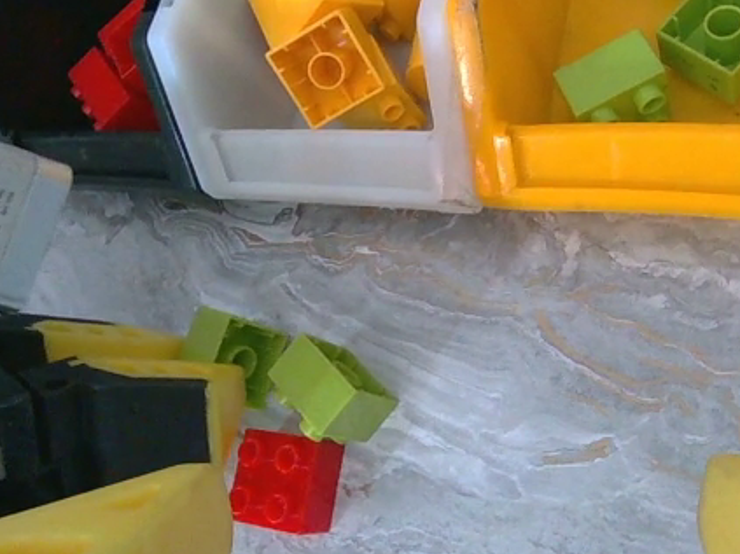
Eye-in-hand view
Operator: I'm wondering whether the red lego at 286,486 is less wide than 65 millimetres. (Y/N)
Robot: Y
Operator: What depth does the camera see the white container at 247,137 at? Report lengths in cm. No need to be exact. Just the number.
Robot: 26
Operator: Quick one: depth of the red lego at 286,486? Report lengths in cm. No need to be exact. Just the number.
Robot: 23
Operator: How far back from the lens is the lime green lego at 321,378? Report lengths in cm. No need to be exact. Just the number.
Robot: 23
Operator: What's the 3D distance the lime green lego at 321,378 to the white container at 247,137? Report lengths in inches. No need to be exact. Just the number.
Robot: 4
